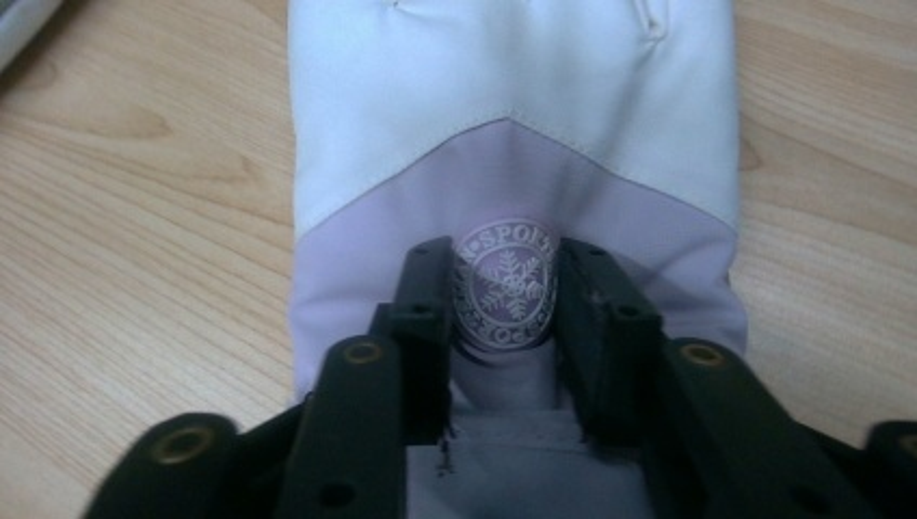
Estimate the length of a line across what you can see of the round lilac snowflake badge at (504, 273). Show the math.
True size ≈ 2.5 cm
Opposite edges: (502, 352), (507, 220)
Size in pixels = √((507 - 502)² + (352 - 220)²) = 132 px
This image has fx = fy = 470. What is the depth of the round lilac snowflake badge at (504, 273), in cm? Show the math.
Distance = focal length · true size / size in pixels = 470 · 2.5 / 132 = 8.9 cm
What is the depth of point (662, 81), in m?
0.090
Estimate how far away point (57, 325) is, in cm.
13.6
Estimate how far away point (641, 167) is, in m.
0.088
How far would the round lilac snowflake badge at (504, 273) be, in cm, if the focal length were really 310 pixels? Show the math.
Distance = focal length · true size / size in pixels = 310 · 2.5 / 132 = 5.9 cm
